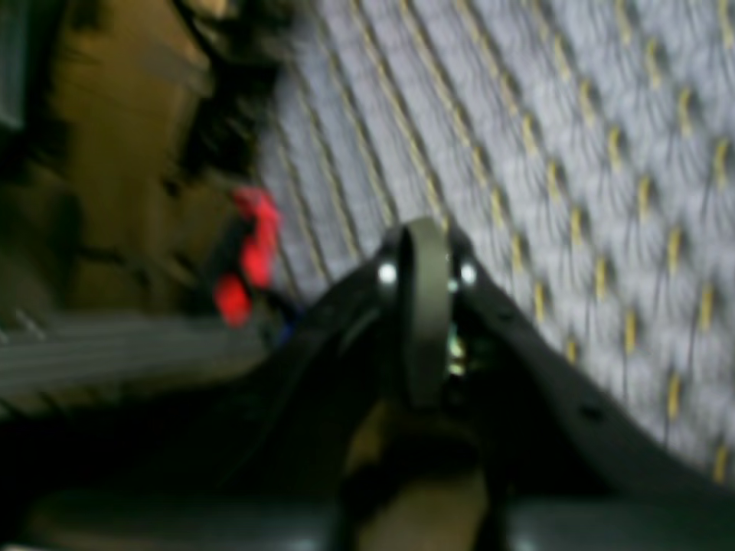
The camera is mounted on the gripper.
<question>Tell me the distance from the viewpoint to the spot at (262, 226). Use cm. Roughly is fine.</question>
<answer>About 30cm.</answer>
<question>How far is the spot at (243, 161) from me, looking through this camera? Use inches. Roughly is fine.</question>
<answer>About 13in.</answer>
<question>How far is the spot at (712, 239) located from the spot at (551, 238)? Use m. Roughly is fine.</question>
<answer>About 0.06m.</answer>
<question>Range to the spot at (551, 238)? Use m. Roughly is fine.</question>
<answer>About 0.18m.</answer>
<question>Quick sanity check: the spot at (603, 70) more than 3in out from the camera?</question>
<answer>Yes.</answer>
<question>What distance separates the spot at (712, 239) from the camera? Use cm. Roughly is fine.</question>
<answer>About 15cm.</answer>
